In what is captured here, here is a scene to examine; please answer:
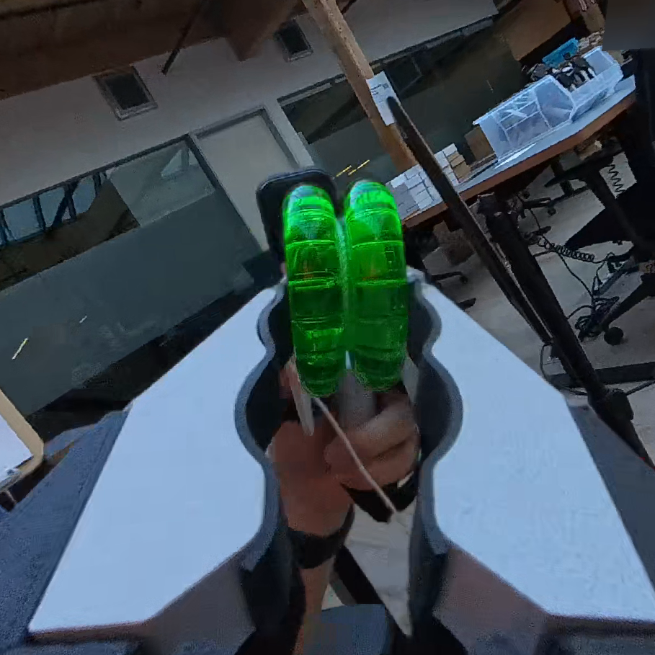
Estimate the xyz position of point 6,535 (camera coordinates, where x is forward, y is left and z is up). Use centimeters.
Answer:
(7.5, 4.0, -2.6)

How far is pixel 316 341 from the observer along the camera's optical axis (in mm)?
142

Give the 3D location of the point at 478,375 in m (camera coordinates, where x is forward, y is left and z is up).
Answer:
(0.099, -0.027, -0.008)

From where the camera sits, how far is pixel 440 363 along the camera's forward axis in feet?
0.336

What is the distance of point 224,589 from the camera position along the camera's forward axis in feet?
0.225

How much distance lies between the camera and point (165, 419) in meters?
0.093

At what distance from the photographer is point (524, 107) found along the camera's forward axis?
6.596ft

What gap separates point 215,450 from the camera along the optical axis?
8.6cm

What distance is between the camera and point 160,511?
3.02 inches

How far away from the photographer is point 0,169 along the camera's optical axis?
4.744 meters

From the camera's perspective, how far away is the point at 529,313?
24.16 inches
